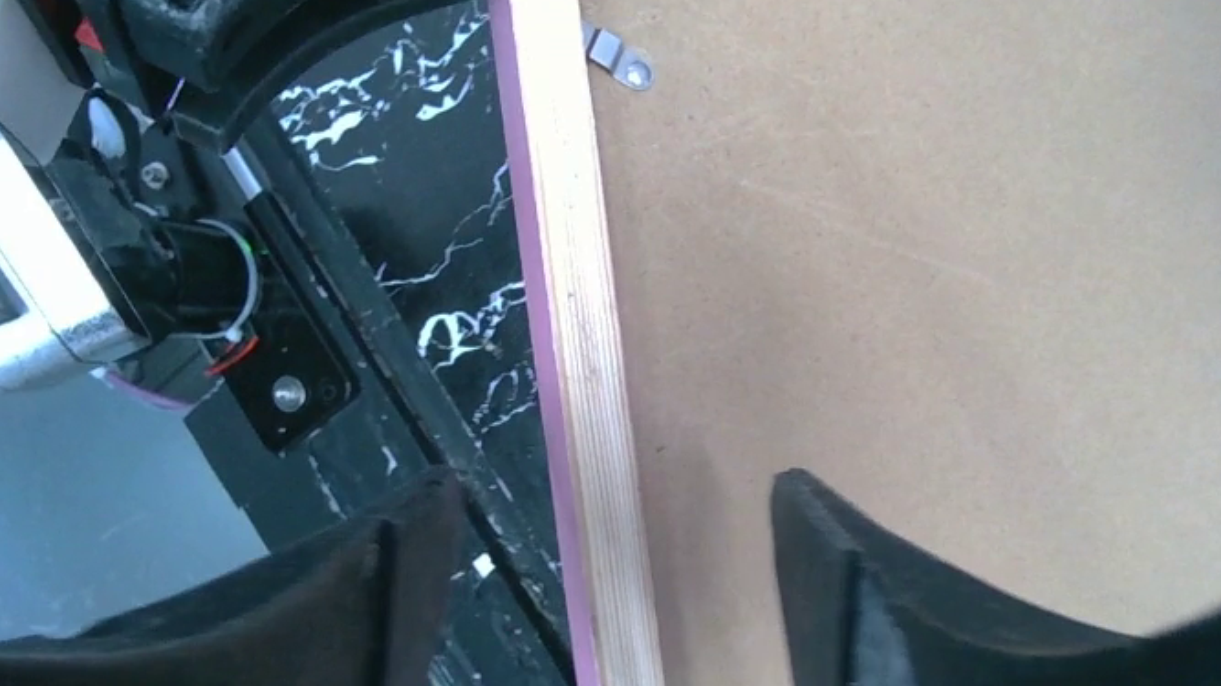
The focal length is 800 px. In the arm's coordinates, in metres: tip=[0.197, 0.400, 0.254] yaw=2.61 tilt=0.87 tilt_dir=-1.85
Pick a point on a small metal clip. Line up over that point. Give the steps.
Small metal clip: at (621, 61)
Going straight down, the gripper lands at: (772, 409)
Offset right in the image ≈ -0.007 m
Offset up in the image ≈ 0.090 m
Image right, in the arm's axes = (cos(yaw), sin(yaw)) = (cos(2.61), sin(2.61)) = (-0.862, 0.507)
Image up, in the arm's axes = (-sin(yaw), cos(yaw)) = (-0.507, -0.862)
Move = offset right × image right + offset up × image up = -0.007 × (-0.862, 0.507) + 0.090 × (-0.507, -0.862) = (-0.040, -0.081) m
New position = tip + move = (0.197, 0.400) + (-0.040, -0.081) = (0.157, 0.319) m
Distance to move = √((-0.040)² + (-0.081)²) = 0.090 m
Lined up to begin with (within 0.02 m)? 0.090 ≥ 0.02, so no
